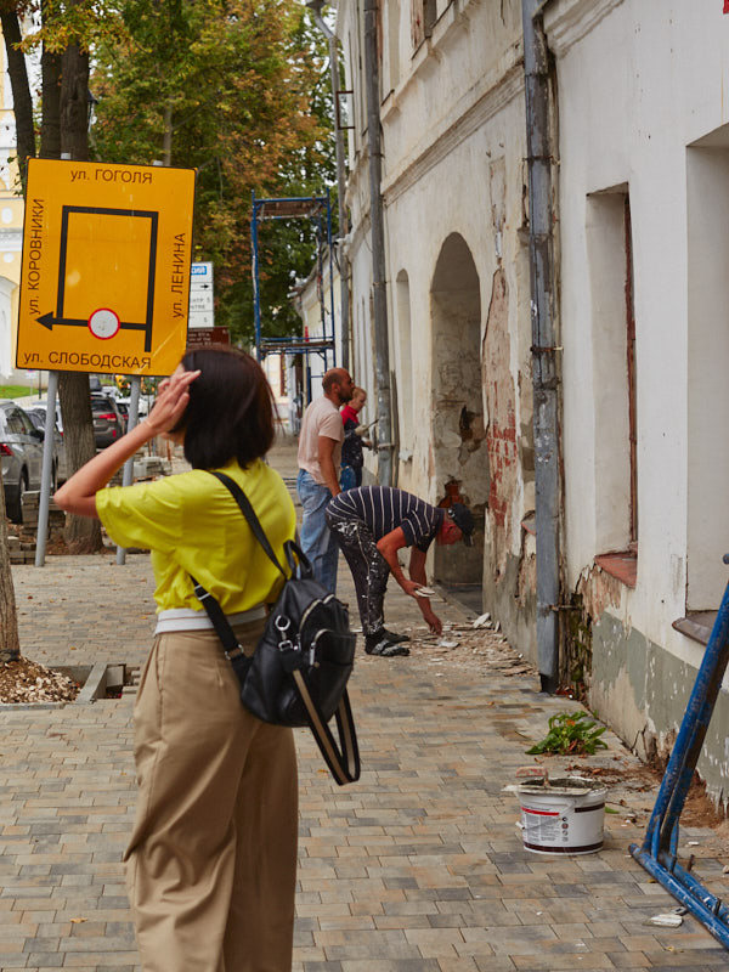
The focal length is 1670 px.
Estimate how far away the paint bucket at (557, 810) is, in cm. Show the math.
Opposite edges: (509, 787), (606, 788)
Real size ≈ 36.0 cm
Apparent size = √((606 − 509)² + (788 − 787)²) = 97 px
Distance from the camera = focal length × real size / apparent size = 1670 × 36.0 / 97 = 619.8 cm
